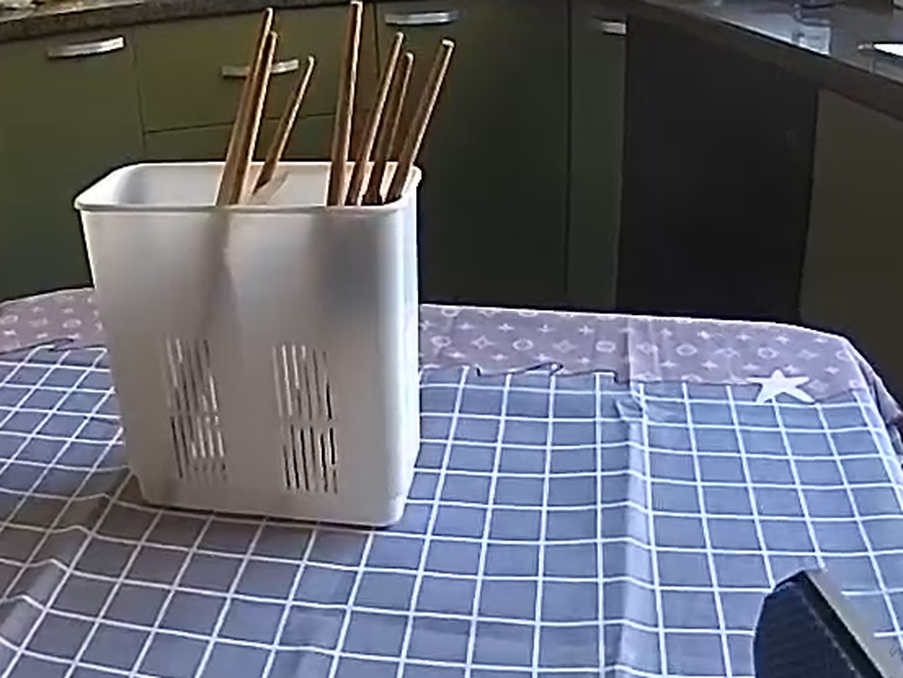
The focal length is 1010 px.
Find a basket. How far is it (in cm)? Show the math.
Position in the image: (258, 325)
Endpoints: (106, 340), (417, 344)
Span in pixels = √((417 - 106)² + (344 - 340)²) = 311 px
Actual span ≈ 14.0 cm
Depth = focal length × actual span / span in pixels = 1010 × 14.0 / 311 = 45.5 cm
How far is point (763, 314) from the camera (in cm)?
136.0
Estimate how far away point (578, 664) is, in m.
0.37
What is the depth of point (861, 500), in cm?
44.4
